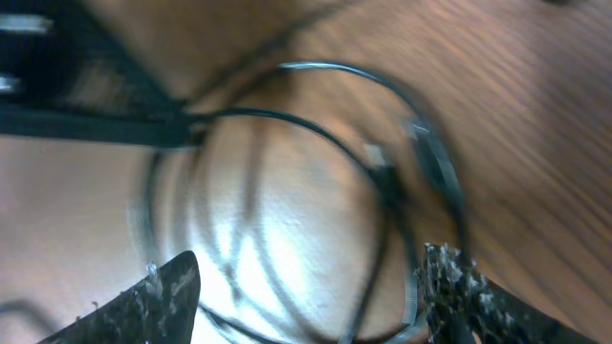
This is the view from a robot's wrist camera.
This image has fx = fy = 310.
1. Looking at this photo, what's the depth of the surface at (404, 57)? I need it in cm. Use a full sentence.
The range from the camera to the surface at (404, 57) is 17.9 cm.
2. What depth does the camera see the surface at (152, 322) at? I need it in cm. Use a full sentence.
The surface at (152, 322) appears at a camera distance of 7.4 cm.
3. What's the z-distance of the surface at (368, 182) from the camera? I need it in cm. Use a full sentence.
The depth at the surface at (368, 182) is 17.5 cm.
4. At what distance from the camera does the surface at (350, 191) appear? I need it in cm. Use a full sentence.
The surface at (350, 191) has a depth from the camera of 17.7 cm.
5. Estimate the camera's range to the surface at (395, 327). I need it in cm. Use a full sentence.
The camera sees the surface at (395, 327) at a depth of 16.3 cm.
